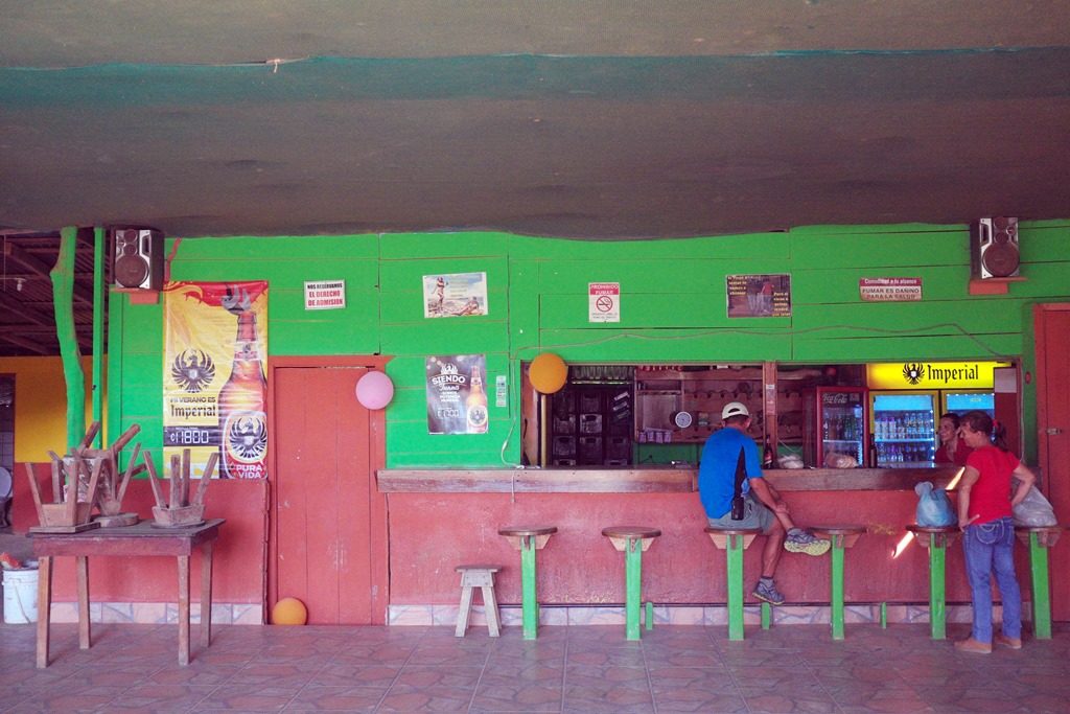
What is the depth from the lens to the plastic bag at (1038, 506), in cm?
673.0
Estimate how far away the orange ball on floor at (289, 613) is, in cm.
744.1
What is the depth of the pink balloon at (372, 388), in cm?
739.1
